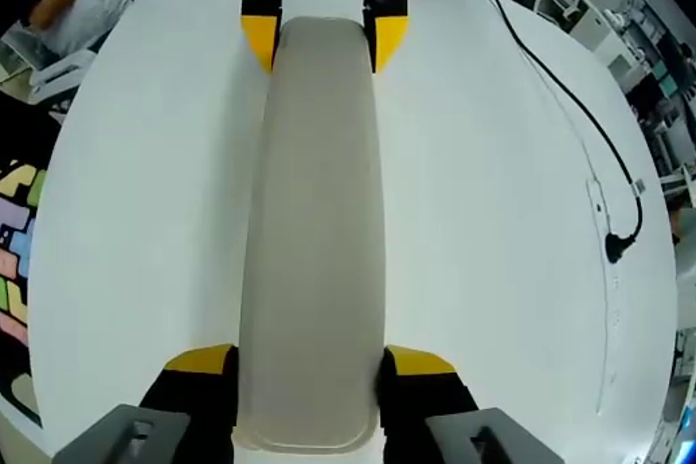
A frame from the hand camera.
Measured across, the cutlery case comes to 5.2 cm.
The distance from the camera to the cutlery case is 10.6 cm.
